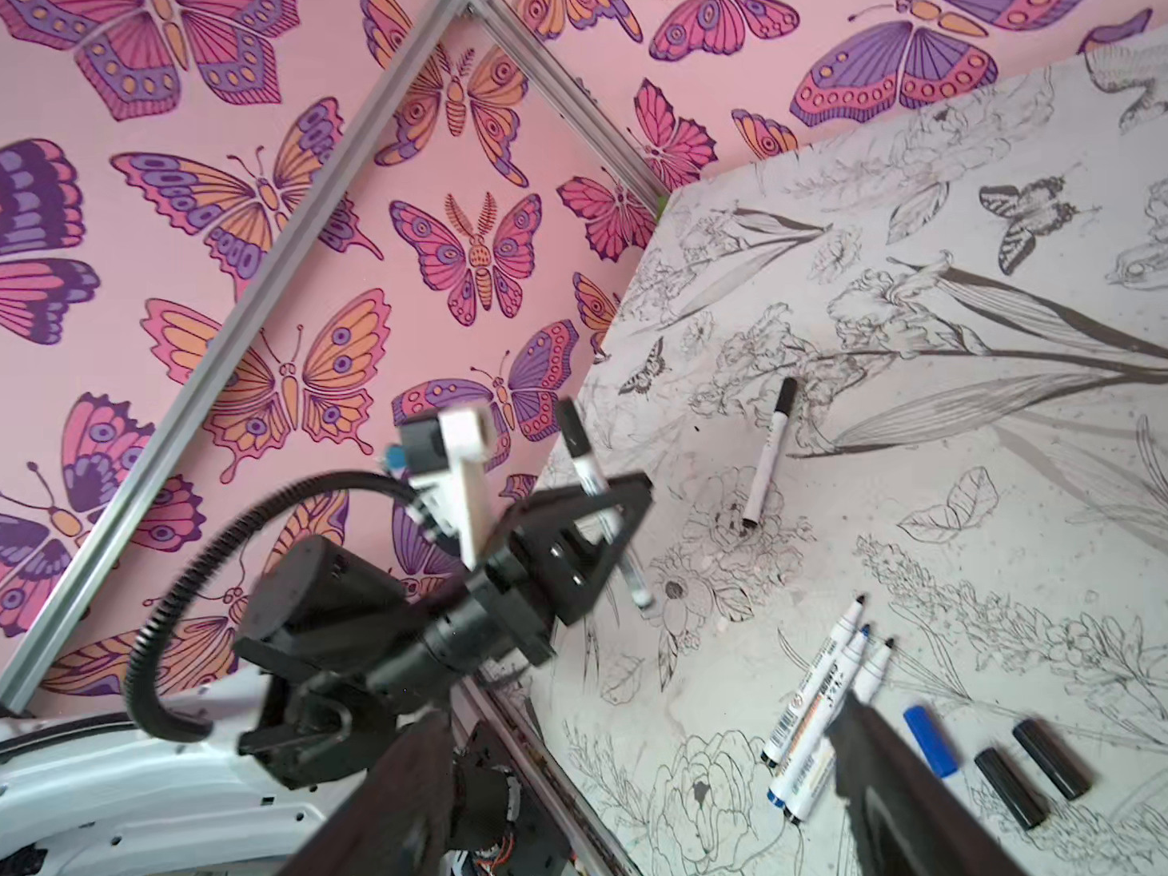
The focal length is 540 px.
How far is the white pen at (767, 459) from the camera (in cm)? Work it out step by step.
True size ≈ 13.7 cm
Endpoints: (747, 528), (791, 377)
Size in pixels = √((791 - 747)² + (528 - 377)²) = 157 px
Distance = focal length · true size / size in pixels = 540 · 13.7 / 157 = 47.1 cm
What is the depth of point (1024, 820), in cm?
26.8
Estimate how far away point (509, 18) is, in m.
0.718
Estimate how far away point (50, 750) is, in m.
0.313
